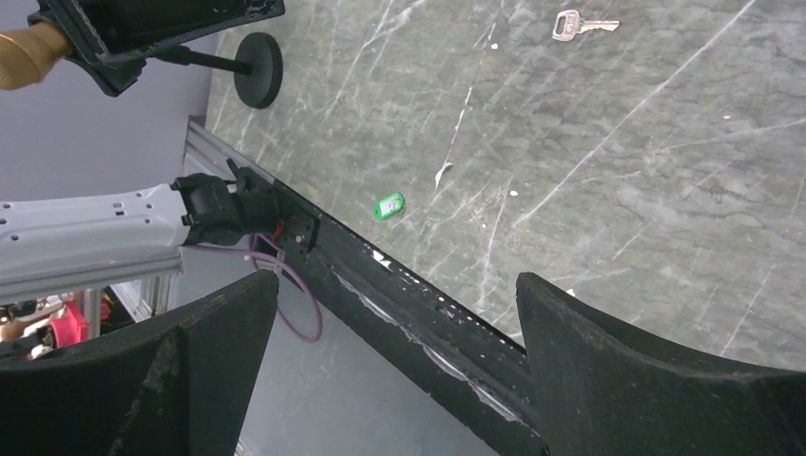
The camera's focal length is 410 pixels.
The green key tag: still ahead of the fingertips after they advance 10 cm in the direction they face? yep
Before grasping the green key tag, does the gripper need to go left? yep
